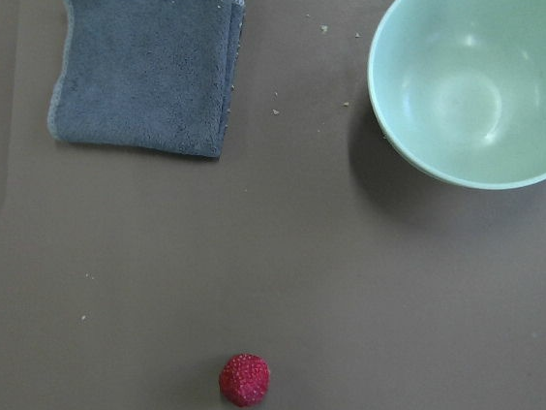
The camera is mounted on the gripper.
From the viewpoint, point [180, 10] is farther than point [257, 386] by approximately 5.3 cm.
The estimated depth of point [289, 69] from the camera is 32.1 cm.
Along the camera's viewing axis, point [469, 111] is 29.4 cm out.
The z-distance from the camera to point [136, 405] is 30.3 cm.
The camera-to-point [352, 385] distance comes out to 28.9 cm.
